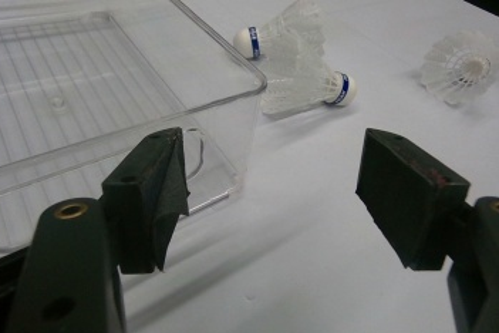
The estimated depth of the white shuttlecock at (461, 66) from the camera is 31.8 centimetres.
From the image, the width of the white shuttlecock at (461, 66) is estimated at 6.2 centimetres.
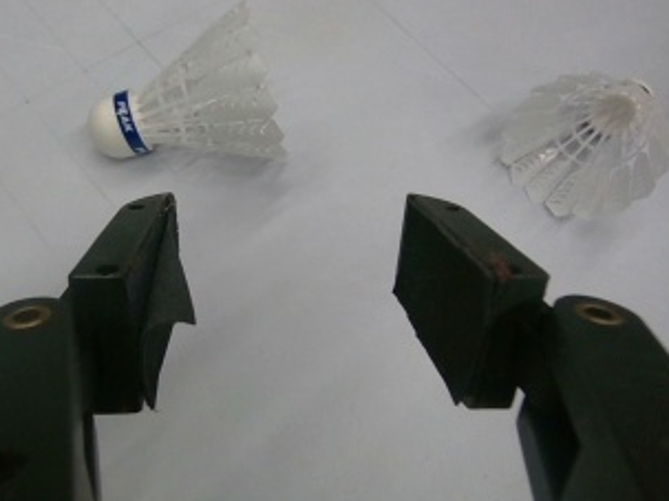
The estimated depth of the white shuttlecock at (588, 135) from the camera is 24.0 centimetres.
